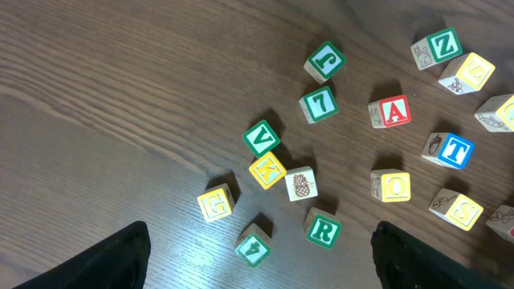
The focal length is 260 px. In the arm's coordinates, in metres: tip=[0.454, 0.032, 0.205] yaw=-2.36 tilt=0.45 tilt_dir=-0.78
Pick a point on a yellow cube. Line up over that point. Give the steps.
Yellow cube: pixel (268, 171)
Going straight down, the gripper lands at: (258, 175)
Gap right in the image ≈ 0.011 m
Gap up in the image ≈ 0.005 m
Image right, in the arm's axes = (cos(yaw), sin(yaw)) = (cos(-2.36), sin(-2.36)) = (-0.710, -0.704)
Image up, in the arm's axes = (-sin(yaw), cos(yaw)) = (0.704, -0.710)
Move = gap right * image right + gap up * image up = 0.011 * (-0.710, -0.704) + 0.005 * (0.704, -0.710) = (-0.004, -0.011) m
New position = tip + move = (0.454, 0.032) + (-0.004, -0.011) = (0.450, 0.021) m
Length of the move = sqrt((-0.004)^2 + (-0.011)^2) = 0.012 m
Lined up already (within 0.02 m)? 0.012 < 0.02, so yes
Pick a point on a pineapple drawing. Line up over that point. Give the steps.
Pineapple drawing: pixel (302, 191)
Going straight down, the gripper lands at: (258, 175)
Gap right in the image ≈ 0.047 m
Gap up in the image ≈ -0.017 m
Image right, in the arm's axes = (cos(yaw), sin(yaw)) = (cos(-2.36), sin(-2.36)) = (-0.710, -0.704)
Image up, in the arm's axes = (-sin(yaw), cos(yaw)) = (0.704, -0.710)
Move = gap right * image right + gap up * image up = 0.047 * (-0.710, -0.704) + (-0.017) * (0.704, -0.710) = (-0.045, -0.021) m
New position = tip + move = (0.454, 0.032) + (-0.045, -0.021) = (0.409, 0.011) m
Length of the move = sqrt((-0.045)^2 + (-0.021)^2) = 0.050 m
Lined up already (within 0.02 m)? 0.050 >= 0.02, so no
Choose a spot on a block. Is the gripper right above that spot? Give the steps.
Block: pixel (452, 205)
Going straight down, the gripper lands at: (258, 175)
Gap right in the image ≈ 0.205 m
Gap up in the image ≈ -0.030 m
Image right, in the arm's axes = (cos(yaw), sin(yaw)) = (cos(-2.36), sin(-2.36)) = (-0.710, -0.704)
Image up, in the arm's axes = (-sin(yaw), cos(yaw)) = (0.704, -0.710)
Move = gap right * image right + gap up * image up = 0.205 * (-0.710, -0.704) + (-0.030) * (0.704, -0.710) = (-0.167, -0.123) m
New position = tip + move = (0.454, 0.032) + (-0.167, -0.123) = (0.287, -0.091) m
Length of the move = sqrt((-0.167)^2 + (-0.123)^2) = 0.207 m
Lined up (within 0.02 m)? 0.207 >= 0.02, so no
